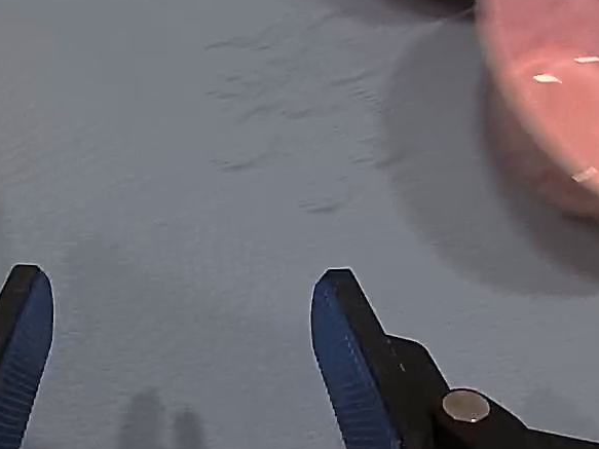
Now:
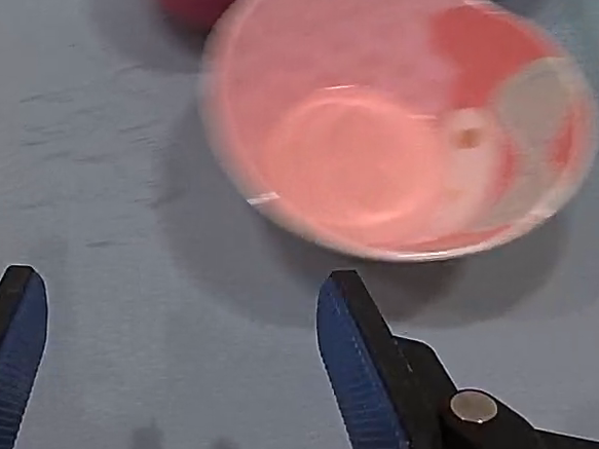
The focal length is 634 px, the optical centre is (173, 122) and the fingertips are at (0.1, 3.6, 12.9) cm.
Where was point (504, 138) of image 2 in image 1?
out of view
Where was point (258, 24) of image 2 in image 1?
out of view
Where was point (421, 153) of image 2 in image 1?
out of view
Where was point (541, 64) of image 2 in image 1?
out of view
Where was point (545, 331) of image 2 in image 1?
out of view
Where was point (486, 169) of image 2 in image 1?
out of view
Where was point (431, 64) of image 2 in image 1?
out of view
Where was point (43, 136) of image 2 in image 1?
[241, 87]
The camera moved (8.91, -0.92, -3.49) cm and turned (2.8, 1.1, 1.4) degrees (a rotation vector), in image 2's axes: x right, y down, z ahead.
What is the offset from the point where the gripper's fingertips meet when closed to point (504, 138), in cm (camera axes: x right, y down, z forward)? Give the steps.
Same point in image 1: out of view, so can't triangulate
Estimated depth ≈ 23.9 cm
Right of the camera ≈ 13.8 cm
Down from the camera ≈ 0.6 cm
From the fingertips = (right, down, depth) - fingertips = (13.8, 0.6, 23.9) - (0.1, 3.6, 12.9) = (13.7, -3.0, 11.0) cm
Between the fingers? no
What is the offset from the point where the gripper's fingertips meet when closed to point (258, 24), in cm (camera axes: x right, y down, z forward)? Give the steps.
Same point in image 1: out of view, so can't triangulate
Estimated depth ≈ 25.6 cm
Right of the camera = (x - centre x) · depth / focal length = (258 - 173) · 25.6 / 634 = 3.4 cm
Down from the camera = (y - centre y) · depth / focal length = (24 - 122) · 25.6 / 634 = -4.0 cm
From the fingertips = (right, down, depth) - fingertips = (3.4, -4.0, 25.6) - (0.1, 3.6, 12.9) = (3.3, -7.6, 12.7) cm
Between the fingers? no
